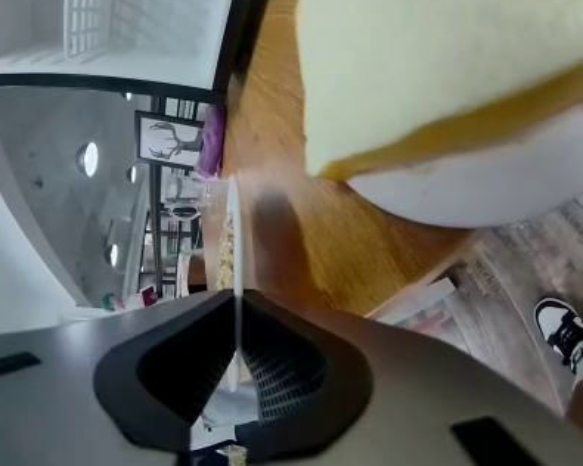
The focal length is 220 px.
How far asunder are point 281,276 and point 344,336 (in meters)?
0.11

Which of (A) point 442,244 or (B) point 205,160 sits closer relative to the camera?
(A) point 442,244

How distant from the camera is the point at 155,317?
0.249 feet

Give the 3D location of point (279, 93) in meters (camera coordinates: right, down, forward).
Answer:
(-0.007, -0.128, 0.182)

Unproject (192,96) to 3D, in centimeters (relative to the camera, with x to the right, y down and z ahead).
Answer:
(-12.6, -17.9, 23.7)

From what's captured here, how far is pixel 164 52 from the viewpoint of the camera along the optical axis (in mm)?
280

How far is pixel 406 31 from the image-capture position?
4.8cm

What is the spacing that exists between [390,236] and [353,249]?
23mm

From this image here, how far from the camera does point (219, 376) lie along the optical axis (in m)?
0.10

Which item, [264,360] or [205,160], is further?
[205,160]

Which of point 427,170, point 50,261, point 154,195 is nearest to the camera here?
point 427,170

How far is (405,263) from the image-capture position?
0.09 meters

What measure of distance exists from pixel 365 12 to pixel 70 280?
338.5cm

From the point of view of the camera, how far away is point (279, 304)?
0.347ft

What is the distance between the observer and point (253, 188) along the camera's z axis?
0.24 metres

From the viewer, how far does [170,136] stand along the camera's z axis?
483mm

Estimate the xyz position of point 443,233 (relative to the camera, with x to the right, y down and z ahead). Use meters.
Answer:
(0.055, 0.002, 0.078)

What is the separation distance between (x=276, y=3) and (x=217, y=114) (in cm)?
22.0

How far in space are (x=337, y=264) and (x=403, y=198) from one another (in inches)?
2.26

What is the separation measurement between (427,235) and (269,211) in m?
0.14

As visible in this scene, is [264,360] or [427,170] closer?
[427,170]

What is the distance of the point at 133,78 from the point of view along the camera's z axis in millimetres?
187

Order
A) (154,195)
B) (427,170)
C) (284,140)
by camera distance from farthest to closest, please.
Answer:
(154,195), (284,140), (427,170)
